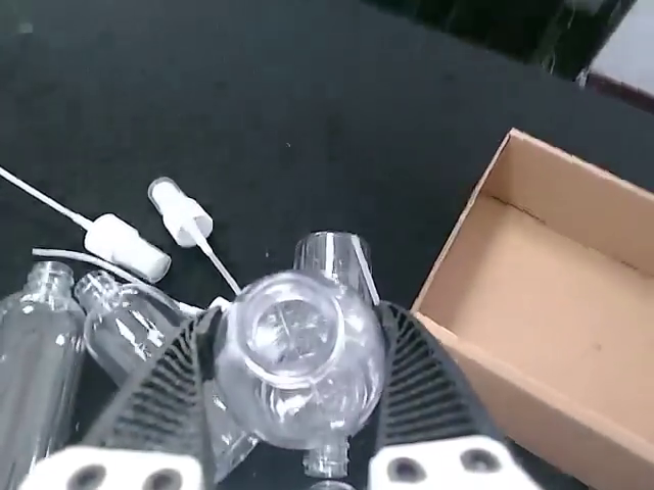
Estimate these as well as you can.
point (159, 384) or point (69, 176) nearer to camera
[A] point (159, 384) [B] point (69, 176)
A
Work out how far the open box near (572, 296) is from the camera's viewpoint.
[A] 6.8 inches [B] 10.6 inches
B
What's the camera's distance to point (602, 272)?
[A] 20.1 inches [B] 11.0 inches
B
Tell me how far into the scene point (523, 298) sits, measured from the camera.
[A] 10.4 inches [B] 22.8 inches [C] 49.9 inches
A
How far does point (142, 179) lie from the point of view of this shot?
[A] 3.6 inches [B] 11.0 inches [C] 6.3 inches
B
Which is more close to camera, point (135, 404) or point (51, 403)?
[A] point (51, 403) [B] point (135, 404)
B
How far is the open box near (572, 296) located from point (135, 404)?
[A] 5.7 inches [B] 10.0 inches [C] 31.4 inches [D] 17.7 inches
B
